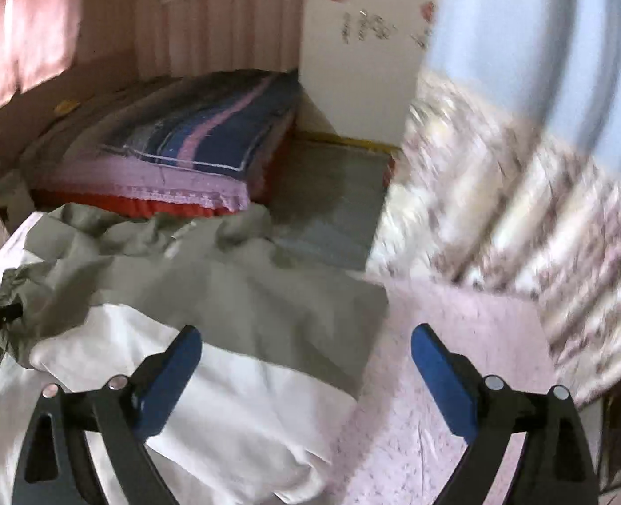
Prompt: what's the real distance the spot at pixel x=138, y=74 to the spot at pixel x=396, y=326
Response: 384.9 cm

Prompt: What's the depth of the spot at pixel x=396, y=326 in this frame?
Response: 30.1 cm

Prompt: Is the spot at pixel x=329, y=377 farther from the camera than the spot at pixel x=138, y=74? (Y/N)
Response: N

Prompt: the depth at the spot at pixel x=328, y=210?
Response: 166.1 cm

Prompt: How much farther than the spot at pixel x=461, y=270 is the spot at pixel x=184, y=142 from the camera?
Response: 75.0 cm

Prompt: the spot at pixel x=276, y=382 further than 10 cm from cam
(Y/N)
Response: Y

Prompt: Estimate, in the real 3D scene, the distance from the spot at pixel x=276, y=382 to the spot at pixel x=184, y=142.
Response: 120.2 cm

